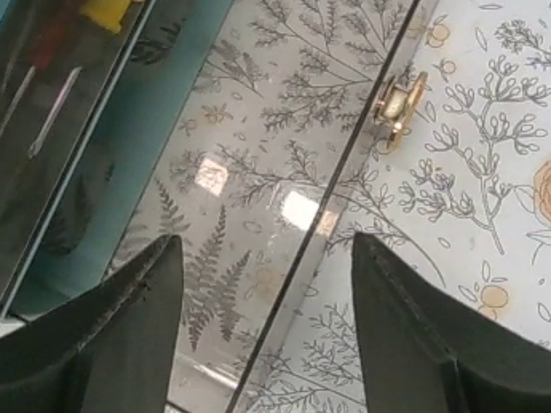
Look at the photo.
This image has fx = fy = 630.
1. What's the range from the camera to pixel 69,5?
around 9.5 in
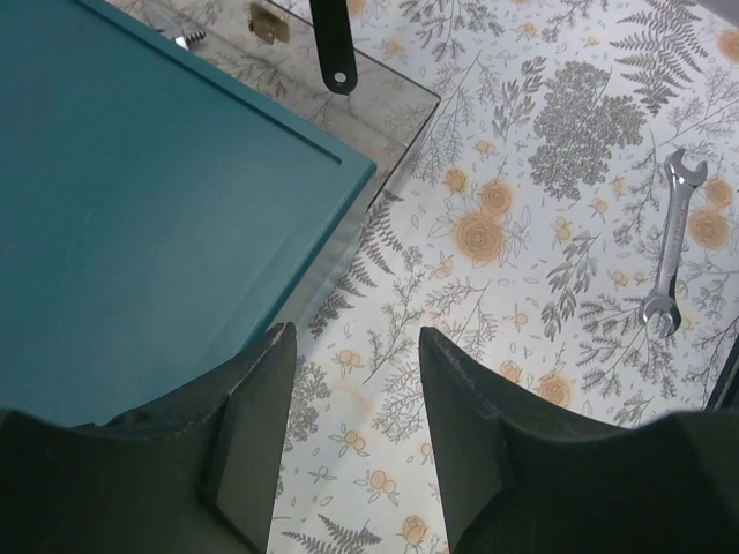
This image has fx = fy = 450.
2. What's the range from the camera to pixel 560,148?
around 16.5 in
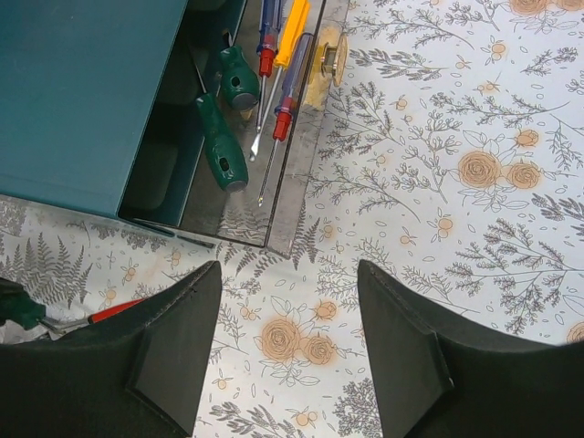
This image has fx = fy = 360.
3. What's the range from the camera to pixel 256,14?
around 14.3 in
